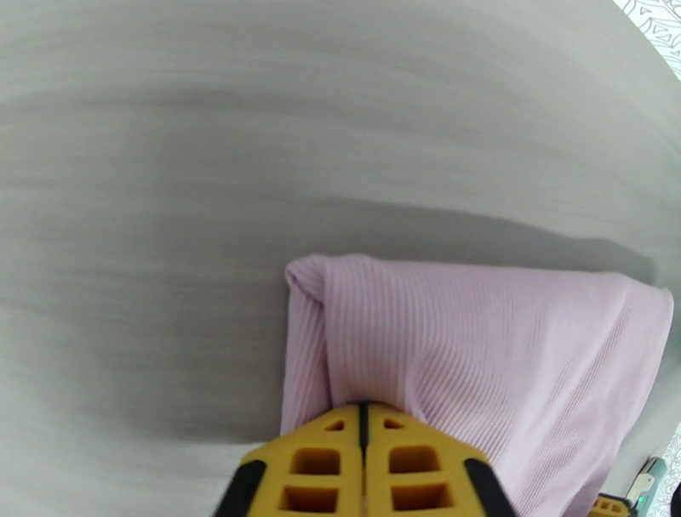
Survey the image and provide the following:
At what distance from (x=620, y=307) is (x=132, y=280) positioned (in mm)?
182

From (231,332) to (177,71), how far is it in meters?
0.064

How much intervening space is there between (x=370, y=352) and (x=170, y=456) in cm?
6.6

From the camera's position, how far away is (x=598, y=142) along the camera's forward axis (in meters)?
0.123

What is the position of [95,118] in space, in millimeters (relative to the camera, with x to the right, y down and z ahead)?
(-61, -31, 61)

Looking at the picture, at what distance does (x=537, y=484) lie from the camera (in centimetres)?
13.2

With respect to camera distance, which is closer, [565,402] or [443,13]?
[443,13]

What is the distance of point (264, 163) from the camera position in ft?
0.257

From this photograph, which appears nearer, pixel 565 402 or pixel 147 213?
pixel 147 213

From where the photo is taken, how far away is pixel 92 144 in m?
0.062

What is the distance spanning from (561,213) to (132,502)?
0.183 metres

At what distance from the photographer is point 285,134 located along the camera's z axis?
0.259 ft

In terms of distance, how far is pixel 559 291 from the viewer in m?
0.108

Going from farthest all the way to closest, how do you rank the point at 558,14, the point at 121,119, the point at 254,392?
1. the point at 558,14
2. the point at 254,392
3. the point at 121,119

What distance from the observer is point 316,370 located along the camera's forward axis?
0.084 m

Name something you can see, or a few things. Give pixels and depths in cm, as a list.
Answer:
- ribbed pink cloth (476, 349): 9.1 cm

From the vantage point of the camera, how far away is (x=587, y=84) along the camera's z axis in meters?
0.118

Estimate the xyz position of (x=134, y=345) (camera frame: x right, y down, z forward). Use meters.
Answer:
(-0.054, 0.023, 0.072)
